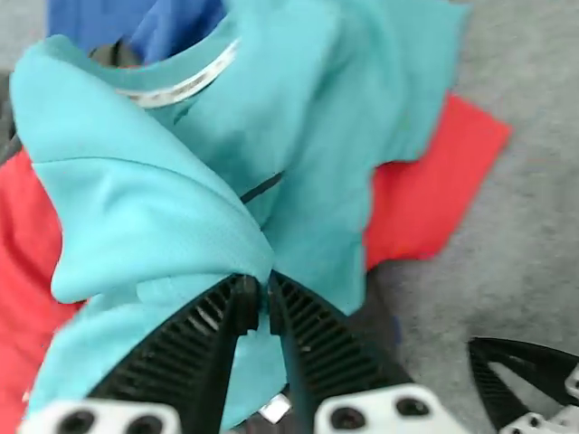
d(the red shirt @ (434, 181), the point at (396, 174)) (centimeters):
2.6
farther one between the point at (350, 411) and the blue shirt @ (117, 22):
blue shirt @ (117, 22)
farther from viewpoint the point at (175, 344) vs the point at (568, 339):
point at (568, 339)
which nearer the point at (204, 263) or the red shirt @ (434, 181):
point at (204, 263)
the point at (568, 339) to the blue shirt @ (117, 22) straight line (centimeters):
38.4
